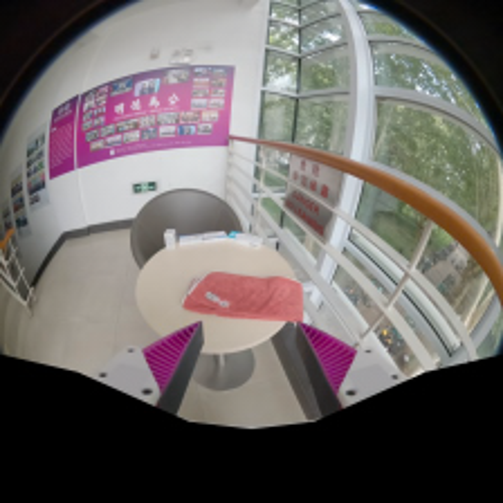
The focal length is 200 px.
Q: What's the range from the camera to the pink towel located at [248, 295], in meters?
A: roughly 0.62 m
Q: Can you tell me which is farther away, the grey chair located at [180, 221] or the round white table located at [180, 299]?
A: the grey chair
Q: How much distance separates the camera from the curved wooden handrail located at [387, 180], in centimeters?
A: roughly 41 cm
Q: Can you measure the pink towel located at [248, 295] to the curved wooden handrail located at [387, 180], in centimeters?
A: roughly 54 cm
